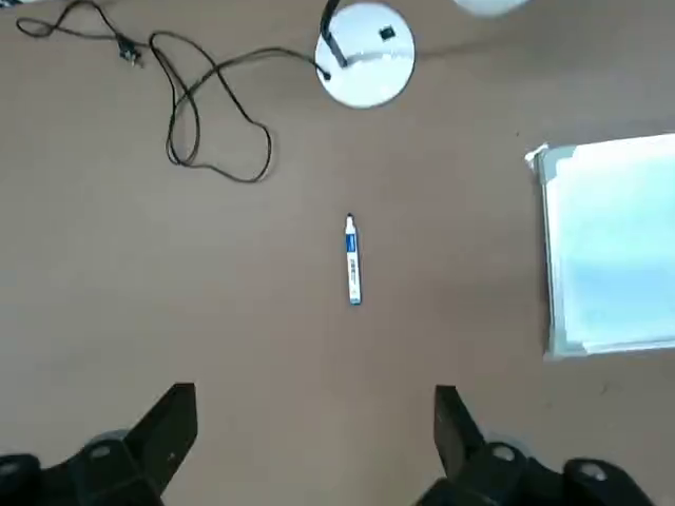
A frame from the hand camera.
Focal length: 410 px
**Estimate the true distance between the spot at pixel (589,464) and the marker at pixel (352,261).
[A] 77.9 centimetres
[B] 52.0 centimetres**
B

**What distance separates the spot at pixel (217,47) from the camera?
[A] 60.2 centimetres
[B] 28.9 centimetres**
A

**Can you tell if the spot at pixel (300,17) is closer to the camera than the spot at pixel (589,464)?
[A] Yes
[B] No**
B

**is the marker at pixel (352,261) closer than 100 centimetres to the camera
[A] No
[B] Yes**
B

